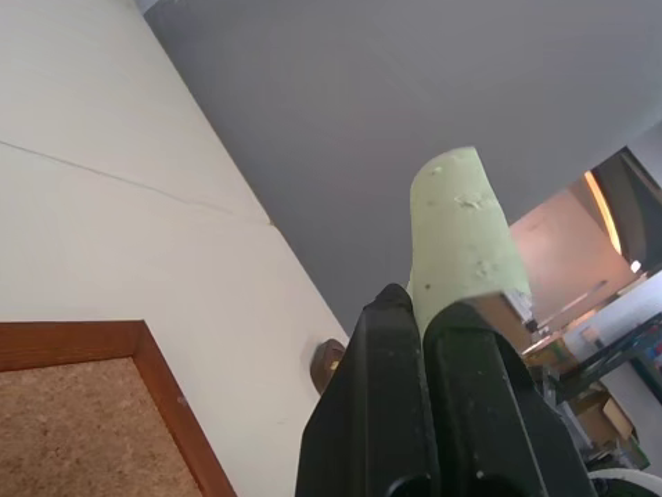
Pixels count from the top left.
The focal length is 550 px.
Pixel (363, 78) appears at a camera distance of 76 centimeters.
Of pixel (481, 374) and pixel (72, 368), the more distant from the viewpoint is pixel (72, 368).
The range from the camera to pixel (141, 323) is 26 centimeters.
